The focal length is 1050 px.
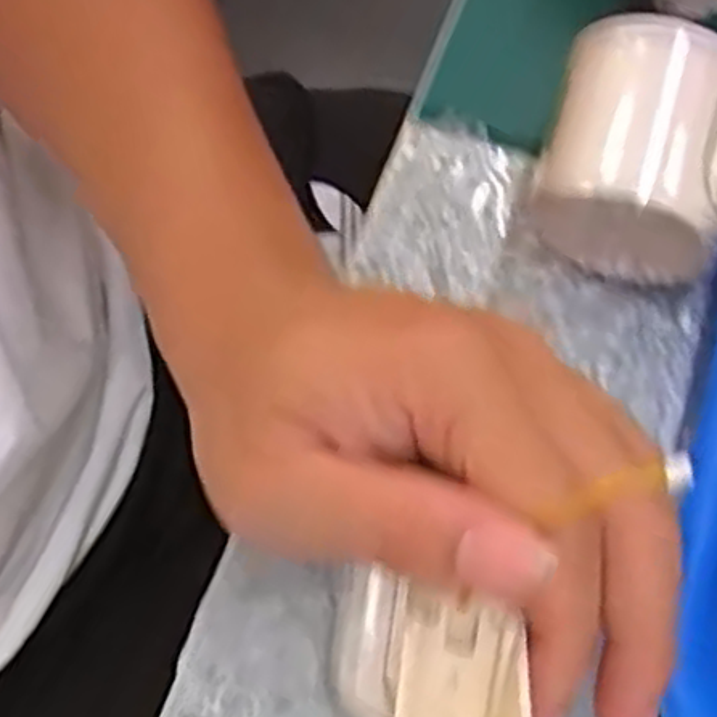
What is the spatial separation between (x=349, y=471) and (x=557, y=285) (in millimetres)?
118

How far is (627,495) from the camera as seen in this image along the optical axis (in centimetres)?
22.2

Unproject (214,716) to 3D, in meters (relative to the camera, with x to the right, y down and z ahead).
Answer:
(-0.037, 0.094, 0.295)

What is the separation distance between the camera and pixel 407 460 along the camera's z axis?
22.9 cm

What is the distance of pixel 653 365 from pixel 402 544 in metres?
0.12

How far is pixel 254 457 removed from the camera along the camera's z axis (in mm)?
234

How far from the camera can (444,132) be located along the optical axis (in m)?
0.34

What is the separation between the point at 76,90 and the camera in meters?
0.33

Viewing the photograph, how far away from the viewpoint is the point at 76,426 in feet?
1.24

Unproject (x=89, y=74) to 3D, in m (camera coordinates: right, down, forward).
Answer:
(-0.083, -0.089, 0.325)

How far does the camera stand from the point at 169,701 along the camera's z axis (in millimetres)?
297

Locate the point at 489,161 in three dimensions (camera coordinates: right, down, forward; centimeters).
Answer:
(4.2, -6.3, 33.0)

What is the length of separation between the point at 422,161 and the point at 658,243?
8.2cm

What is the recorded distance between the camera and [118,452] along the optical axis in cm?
43.3

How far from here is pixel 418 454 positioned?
0.744 feet
